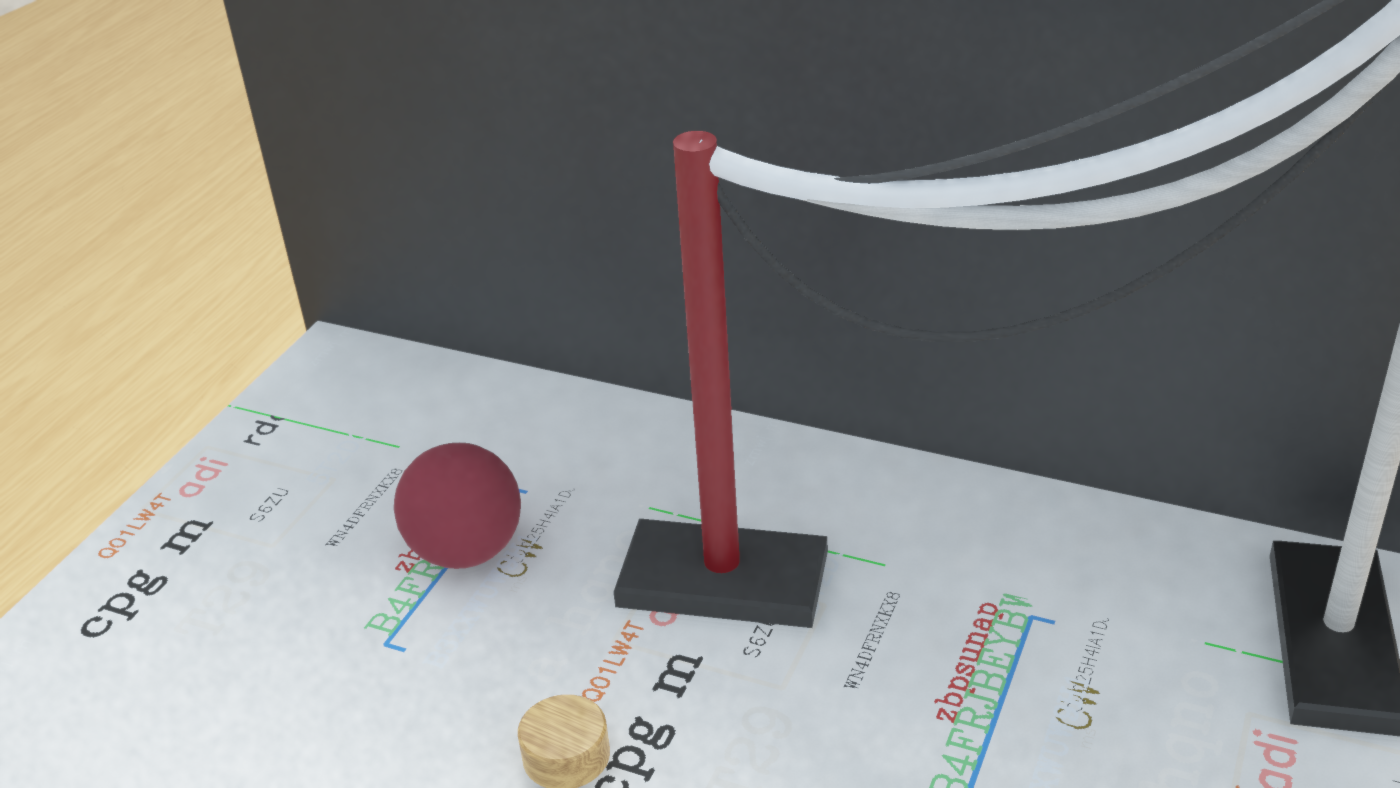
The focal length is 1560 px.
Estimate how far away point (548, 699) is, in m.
0.73
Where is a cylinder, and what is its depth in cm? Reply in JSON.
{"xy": [564, 741], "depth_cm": 70.9}
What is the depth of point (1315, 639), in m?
0.74
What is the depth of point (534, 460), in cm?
90.7
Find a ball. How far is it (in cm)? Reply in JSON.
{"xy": [457, 505], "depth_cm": 79.4}
